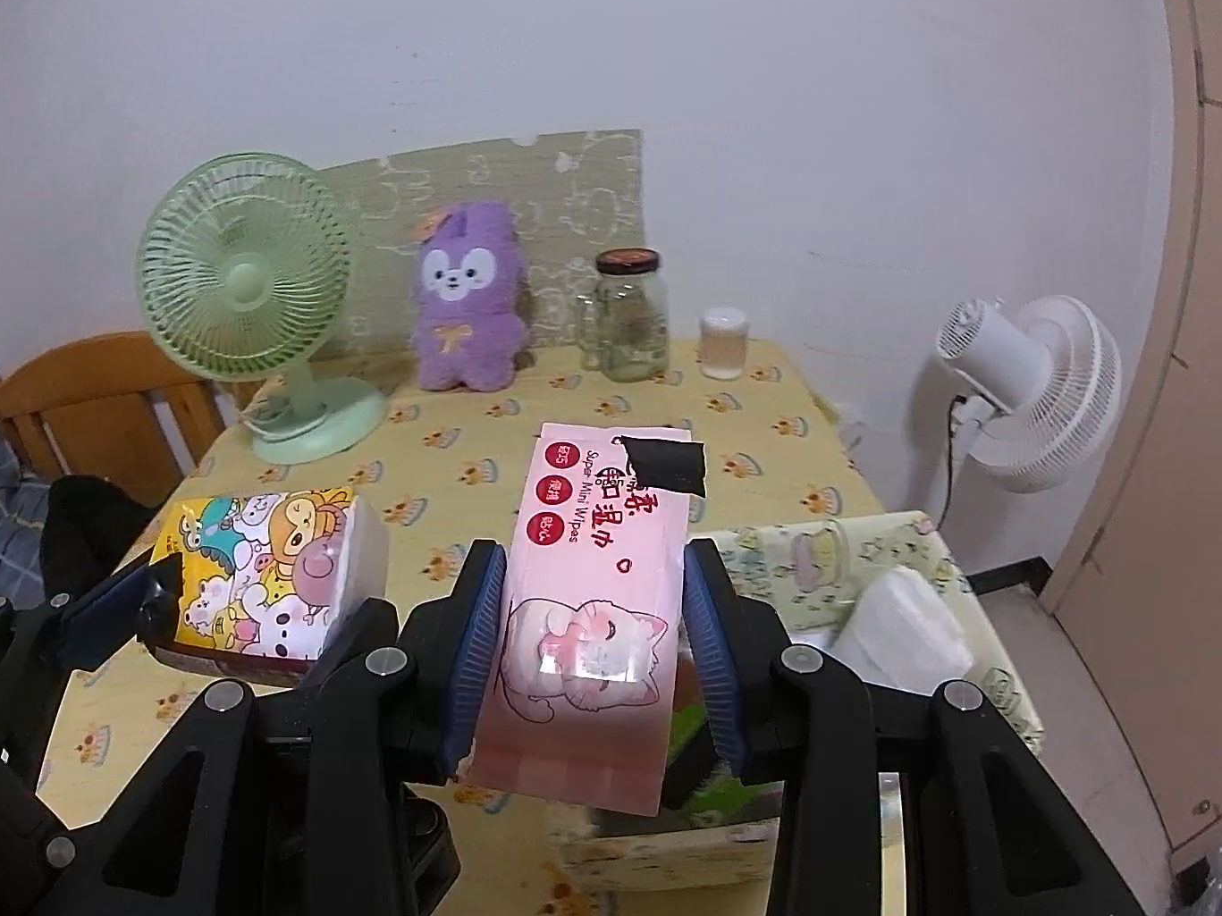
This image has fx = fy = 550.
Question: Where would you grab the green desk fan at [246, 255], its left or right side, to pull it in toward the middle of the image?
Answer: Right

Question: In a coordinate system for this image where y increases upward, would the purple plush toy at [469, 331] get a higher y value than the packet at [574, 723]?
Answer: Yes

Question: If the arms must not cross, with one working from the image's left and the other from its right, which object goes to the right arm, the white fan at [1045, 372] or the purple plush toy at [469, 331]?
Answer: The white fan

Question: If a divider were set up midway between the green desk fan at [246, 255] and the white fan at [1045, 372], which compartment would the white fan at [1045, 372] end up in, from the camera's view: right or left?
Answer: Right

